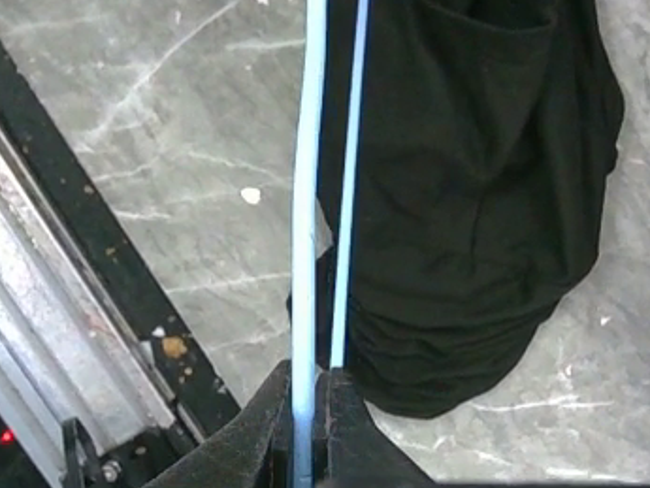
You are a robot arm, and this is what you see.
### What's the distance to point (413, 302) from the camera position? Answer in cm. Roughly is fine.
About 40 centimetres from the camera.

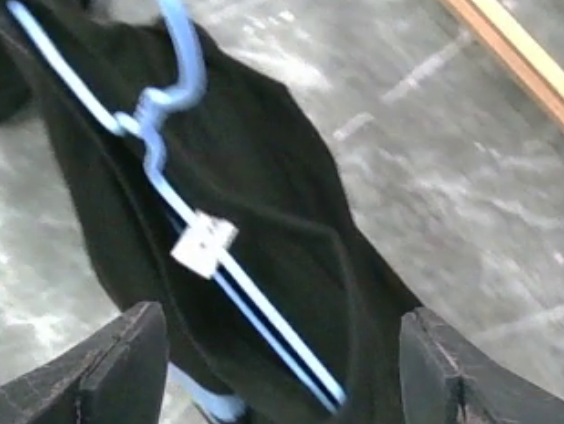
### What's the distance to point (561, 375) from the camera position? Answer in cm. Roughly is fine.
About 45 centimetres from the camera.

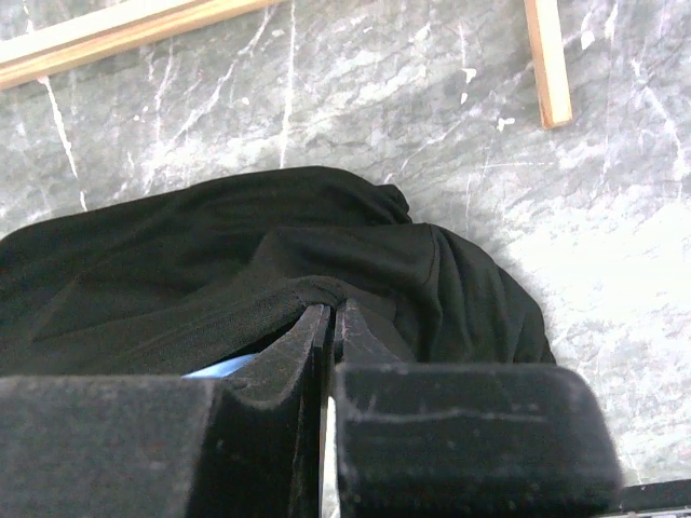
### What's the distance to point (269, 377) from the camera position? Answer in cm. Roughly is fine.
About 8 centimetres from the camera.

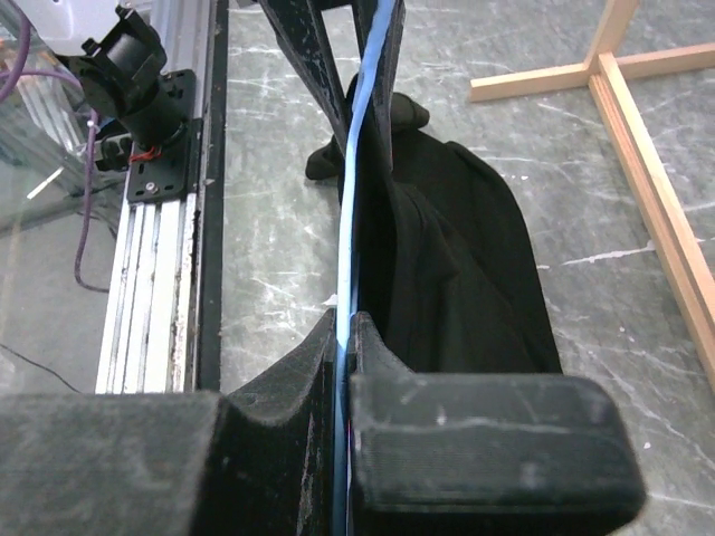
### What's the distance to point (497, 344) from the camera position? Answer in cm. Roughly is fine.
About 33 centimetres from the camera.

